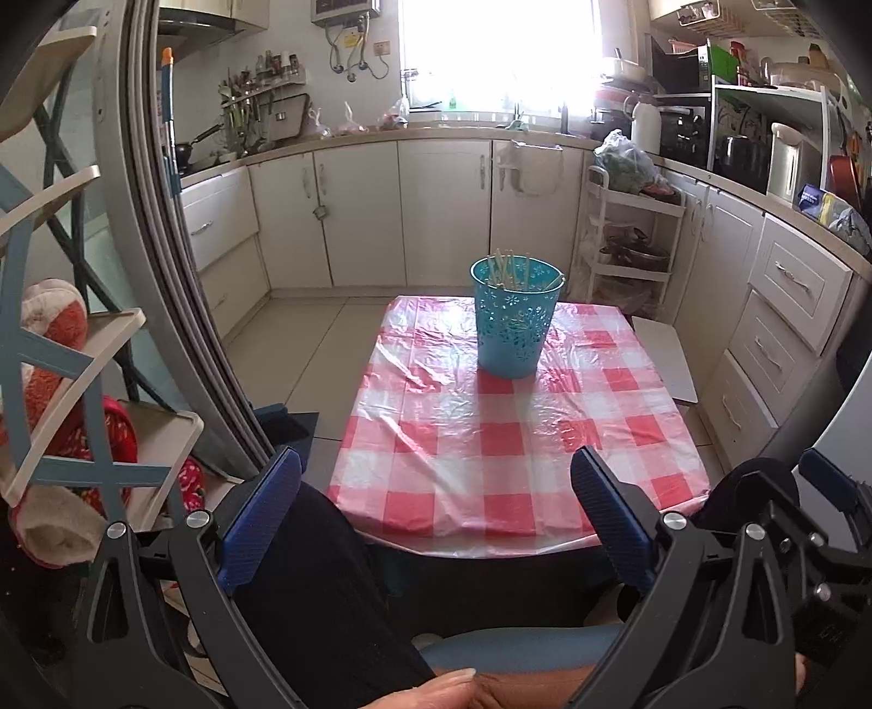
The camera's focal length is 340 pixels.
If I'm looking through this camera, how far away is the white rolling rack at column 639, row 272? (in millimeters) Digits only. 1203
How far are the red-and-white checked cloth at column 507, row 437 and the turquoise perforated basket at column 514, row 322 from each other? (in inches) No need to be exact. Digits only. 7
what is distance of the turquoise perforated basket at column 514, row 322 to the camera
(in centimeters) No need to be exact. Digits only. 49
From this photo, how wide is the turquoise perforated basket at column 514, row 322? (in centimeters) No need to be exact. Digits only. 12
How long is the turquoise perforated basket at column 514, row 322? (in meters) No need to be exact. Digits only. 0.21
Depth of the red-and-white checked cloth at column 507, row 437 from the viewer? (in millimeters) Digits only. 464
